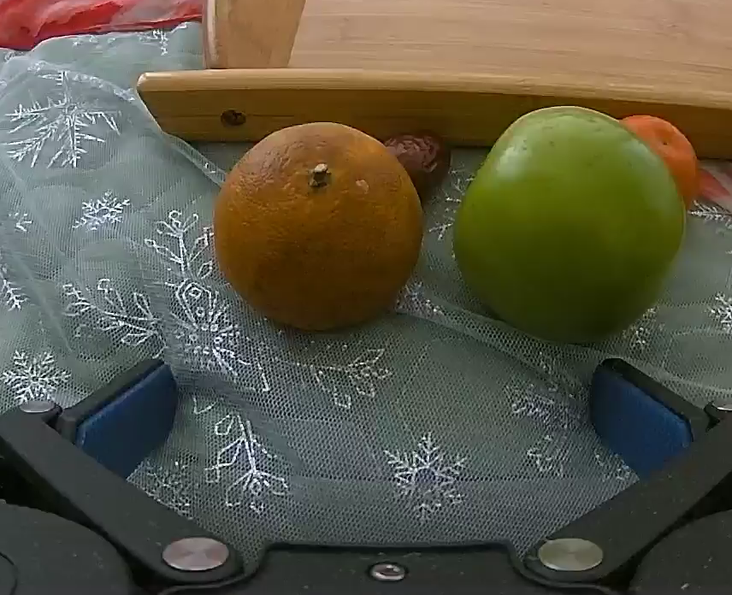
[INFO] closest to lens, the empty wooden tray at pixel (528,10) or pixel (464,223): Pixel (464,223)
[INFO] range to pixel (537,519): 12.9 centimeters
